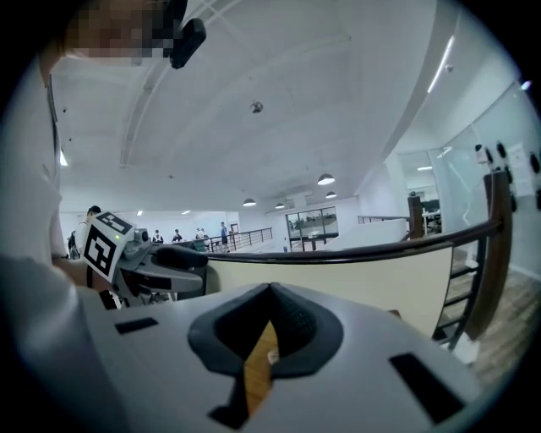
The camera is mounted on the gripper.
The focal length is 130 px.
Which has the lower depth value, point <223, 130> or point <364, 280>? point <364, 280>
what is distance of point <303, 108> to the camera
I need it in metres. approximately 2.25 metres
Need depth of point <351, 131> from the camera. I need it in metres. approximately 2.86 metres
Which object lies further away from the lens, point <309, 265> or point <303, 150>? point <303, 150>
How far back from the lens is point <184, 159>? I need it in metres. approximately 3.28 metres
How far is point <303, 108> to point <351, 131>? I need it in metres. approximately 1.66 metres
